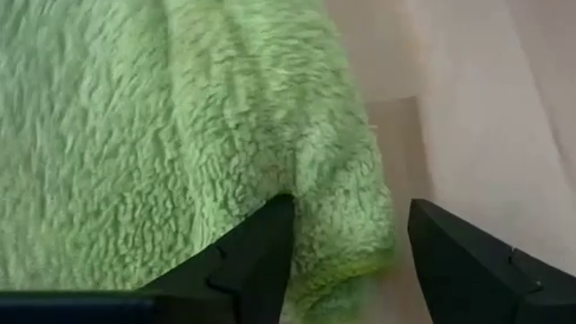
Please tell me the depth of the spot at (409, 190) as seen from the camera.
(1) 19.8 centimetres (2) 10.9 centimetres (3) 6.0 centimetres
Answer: (2) 10.9 centimetres
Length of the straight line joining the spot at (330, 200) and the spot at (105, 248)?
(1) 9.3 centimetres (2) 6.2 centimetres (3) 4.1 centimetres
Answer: (2) 6.2 centimetres
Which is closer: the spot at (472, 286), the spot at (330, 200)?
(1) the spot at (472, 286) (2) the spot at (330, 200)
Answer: (1) the spot at (472, 286)
